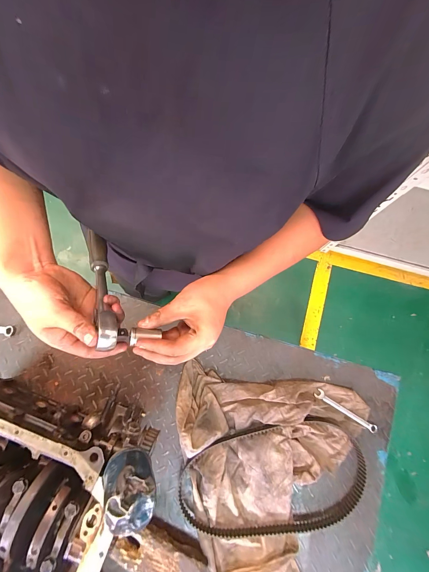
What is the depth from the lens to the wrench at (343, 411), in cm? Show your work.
Edges: (317, 393), (377, 432)
Actual size across the view ~ 19.3 cm
Size in pixels = sqrt((377 - 317)**2 + (432 - 393)**2) = 72 px
Focal length ~ 260 px
Distance from the camera = focal length * actual size / size in pixels = 260 * 19.3 / 72 = 69.7 cm
